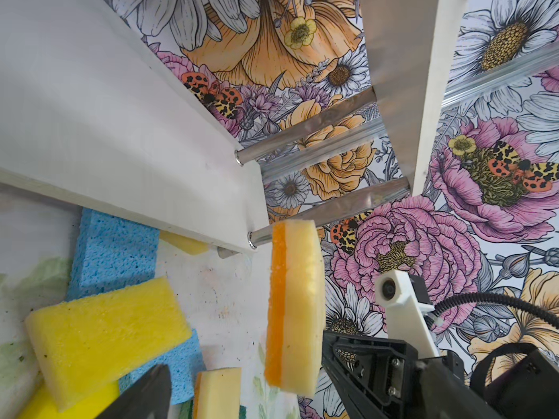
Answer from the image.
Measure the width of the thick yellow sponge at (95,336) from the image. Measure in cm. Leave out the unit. 6.6
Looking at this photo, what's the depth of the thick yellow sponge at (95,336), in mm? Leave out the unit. 216
